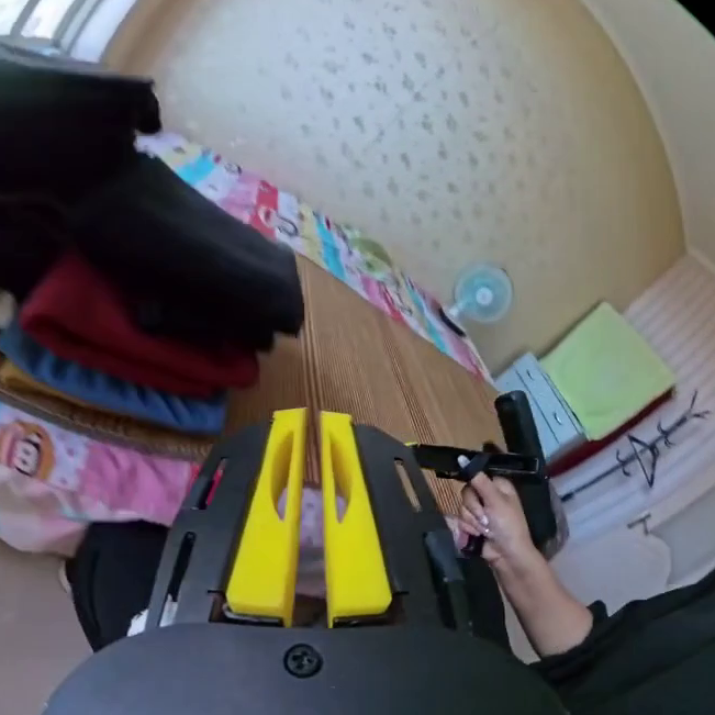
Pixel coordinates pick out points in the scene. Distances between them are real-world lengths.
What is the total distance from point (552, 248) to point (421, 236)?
40.14 inches

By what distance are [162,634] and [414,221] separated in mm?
1936

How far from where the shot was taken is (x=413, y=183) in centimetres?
160.2

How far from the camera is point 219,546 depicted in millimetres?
60

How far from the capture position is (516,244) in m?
1.91

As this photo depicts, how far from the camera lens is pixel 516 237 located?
1883 mm

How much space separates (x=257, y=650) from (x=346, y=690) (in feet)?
0.06

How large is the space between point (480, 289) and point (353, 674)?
1.98 m

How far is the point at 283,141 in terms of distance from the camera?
4.424 ft

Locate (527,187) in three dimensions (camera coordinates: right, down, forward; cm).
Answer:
(106.5, -109.2, 167.5)

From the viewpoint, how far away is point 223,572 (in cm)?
5.5

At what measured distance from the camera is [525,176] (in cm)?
163.0

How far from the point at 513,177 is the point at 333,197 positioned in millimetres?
1091

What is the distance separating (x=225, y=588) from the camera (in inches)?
2.03

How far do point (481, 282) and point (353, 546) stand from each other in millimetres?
1952

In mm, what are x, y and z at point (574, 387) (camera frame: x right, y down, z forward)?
(1833, 163, 2279)

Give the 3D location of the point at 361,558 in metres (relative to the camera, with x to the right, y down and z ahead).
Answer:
(0.002, 0.047, 0.064)

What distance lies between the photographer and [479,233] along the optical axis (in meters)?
1.84
